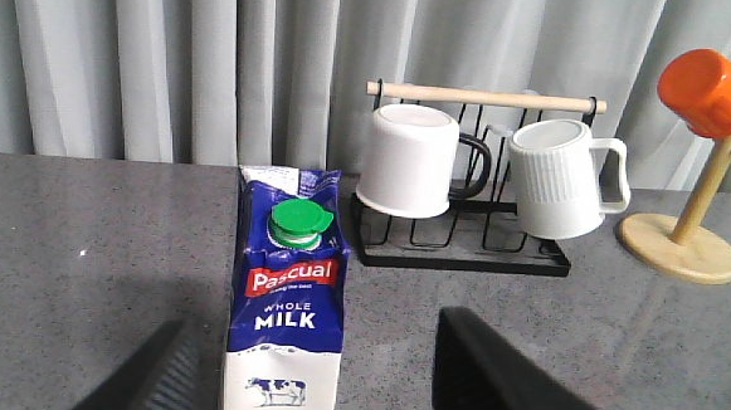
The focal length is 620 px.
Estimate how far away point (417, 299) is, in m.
0.606
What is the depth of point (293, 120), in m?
0.801
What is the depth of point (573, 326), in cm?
60.0
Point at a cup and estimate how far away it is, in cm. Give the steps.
Position in the image: (555, 181)
Opposite edges: (564, 120), (575, 235)
Span in pixels = √((575 − 564)² + (235 − 120)²) = 116 px
Physical span ≈ 11.4 cm
Distance from the camera = focal length × physical span ÷ span in pixels = 620 × 11.4 ÷ 116 = 60.9 cm
